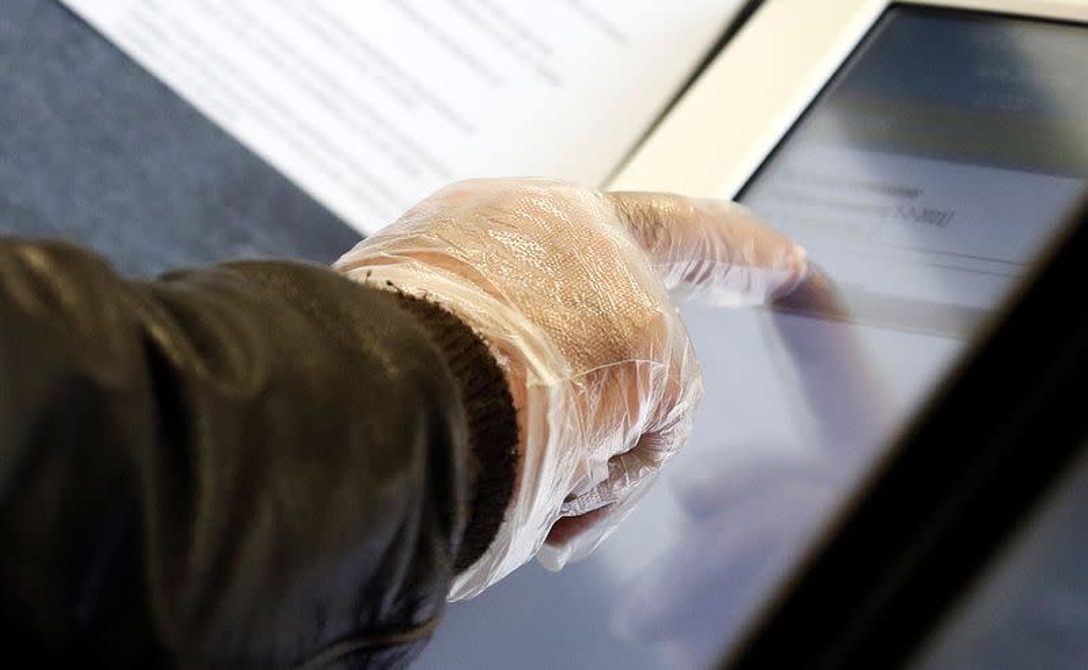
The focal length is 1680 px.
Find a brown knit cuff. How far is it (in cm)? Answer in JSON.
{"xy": [480, 423], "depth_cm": 47.5}
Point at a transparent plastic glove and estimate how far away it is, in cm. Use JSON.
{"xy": [577, 335], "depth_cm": 52.2}
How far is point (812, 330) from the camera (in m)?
0.602
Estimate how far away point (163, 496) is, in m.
0.398
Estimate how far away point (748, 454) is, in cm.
59.6
